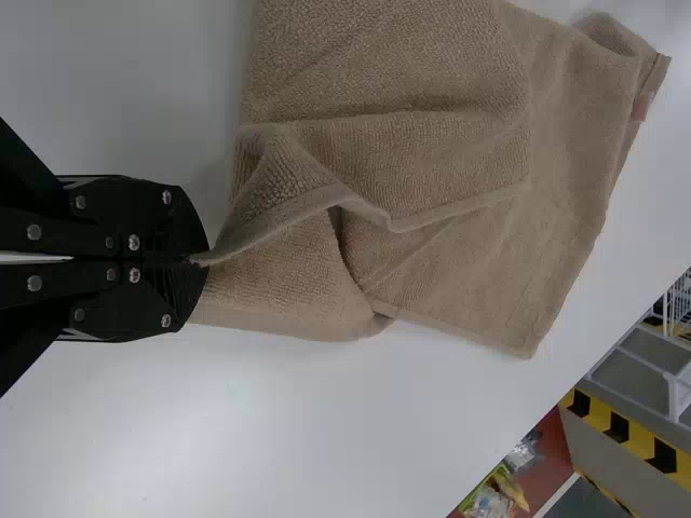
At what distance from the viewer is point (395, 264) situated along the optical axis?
1.030 ft

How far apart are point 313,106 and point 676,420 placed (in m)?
2.20

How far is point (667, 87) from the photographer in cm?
44.0

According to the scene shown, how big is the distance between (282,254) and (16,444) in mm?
176

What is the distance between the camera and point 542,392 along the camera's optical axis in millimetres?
489

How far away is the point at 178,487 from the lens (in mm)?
286

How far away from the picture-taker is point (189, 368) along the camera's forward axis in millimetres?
266

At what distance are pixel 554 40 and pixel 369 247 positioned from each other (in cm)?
23.0

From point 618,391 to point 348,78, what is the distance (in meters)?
2.33

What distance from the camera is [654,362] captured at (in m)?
2.02

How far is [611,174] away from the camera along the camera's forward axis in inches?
16.05

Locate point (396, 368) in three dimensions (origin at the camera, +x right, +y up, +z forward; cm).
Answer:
(3.9, -9.5, 35.9)

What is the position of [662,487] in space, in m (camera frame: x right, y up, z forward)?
(1.380, -1.025, 1.869)

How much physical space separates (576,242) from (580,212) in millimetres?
32

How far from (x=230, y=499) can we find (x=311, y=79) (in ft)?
0.98

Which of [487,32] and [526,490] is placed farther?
[526,490]

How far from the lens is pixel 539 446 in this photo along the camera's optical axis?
229.1cm

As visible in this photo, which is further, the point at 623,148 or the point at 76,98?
the point at 623,148

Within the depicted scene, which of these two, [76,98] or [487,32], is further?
[487,32]

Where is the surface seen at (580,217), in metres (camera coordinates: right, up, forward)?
(0.231, 0.039, 0.425)

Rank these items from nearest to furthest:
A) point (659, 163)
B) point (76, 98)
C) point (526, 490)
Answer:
point (76, 98) < point (659, 163) < point (526, 490)

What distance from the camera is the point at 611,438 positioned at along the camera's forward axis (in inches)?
77.01

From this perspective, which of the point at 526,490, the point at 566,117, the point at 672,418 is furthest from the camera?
the point at 526,490
